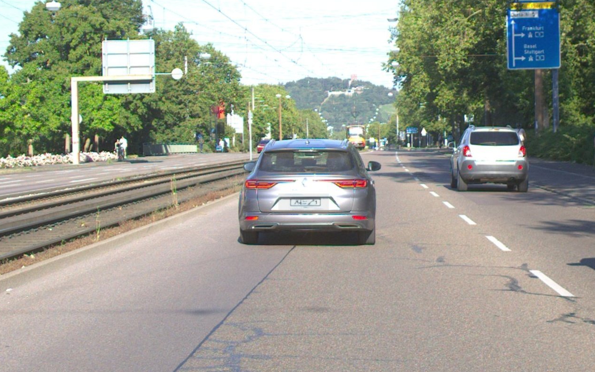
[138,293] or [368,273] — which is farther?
[368,273]

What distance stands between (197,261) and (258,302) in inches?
199

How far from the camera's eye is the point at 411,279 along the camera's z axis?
17421mm

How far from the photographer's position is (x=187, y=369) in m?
10.5

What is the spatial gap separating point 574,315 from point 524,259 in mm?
6208

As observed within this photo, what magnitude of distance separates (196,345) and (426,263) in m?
8.24

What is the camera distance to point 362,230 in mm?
20531

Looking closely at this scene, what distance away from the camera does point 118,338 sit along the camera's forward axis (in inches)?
474

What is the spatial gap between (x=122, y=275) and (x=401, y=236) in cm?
810

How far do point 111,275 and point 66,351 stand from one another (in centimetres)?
596

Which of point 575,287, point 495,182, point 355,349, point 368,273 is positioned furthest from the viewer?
point 495,182

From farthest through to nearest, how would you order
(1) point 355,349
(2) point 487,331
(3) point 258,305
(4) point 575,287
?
1. (4) point 575,287
2. (3) point 258,305
3. (2) point 487,331
4. (1) point 355,349

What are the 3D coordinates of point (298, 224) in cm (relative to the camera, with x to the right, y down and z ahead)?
(2, 48, 2045)

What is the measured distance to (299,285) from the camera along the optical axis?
16296 millimetres

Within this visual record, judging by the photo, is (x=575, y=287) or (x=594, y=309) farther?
(x=575, y=287)

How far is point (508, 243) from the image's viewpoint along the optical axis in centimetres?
2328

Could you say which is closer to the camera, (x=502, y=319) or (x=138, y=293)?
(x=502, y=319)

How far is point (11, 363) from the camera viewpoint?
1071cm

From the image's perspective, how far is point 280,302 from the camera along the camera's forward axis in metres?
14.6

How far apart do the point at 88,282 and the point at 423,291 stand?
11.3ft

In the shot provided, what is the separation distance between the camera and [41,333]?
40.5 feet

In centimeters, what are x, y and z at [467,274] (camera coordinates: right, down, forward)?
(190, 98, 1811)

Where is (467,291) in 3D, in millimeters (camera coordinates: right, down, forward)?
(1679, 1039, 16019)
